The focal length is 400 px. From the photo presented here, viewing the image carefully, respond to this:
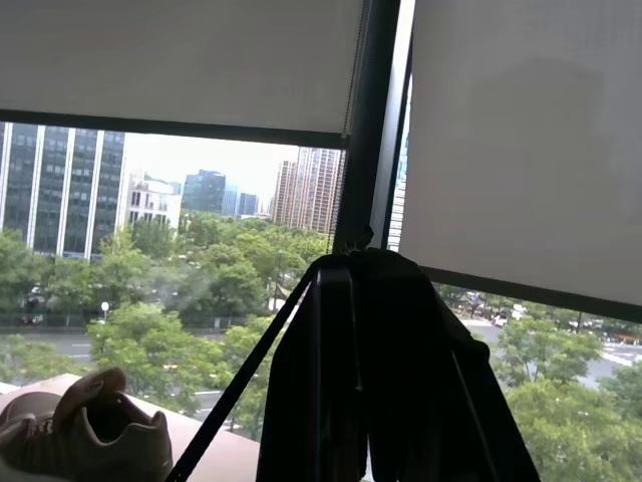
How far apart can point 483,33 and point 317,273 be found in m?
0.671

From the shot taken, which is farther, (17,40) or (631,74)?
(17,40)

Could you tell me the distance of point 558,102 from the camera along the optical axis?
0.578 meters

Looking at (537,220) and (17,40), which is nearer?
(537,220)

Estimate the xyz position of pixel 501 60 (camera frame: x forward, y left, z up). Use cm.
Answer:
(60.2, -28.6, 27.7)

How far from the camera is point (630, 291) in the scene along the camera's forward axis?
0.566 metres

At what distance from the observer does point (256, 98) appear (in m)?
0.669

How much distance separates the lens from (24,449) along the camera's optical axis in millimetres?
403

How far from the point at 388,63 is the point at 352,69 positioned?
0.057 m

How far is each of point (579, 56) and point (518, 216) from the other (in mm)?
242

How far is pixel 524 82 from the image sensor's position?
0.593 metres

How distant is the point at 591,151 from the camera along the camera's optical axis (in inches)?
22.32

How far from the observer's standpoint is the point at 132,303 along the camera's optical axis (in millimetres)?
915

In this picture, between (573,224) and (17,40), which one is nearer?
(573,224)

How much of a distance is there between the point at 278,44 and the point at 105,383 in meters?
0.554

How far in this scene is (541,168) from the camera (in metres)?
0.593

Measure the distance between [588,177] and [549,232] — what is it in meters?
0.095

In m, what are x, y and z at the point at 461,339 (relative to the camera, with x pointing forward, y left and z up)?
(0.066, -0.024, -0.017)

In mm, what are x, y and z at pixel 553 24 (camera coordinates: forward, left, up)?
(570, -348, 316)

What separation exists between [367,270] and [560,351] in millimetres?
731

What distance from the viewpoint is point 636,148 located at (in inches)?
21.49
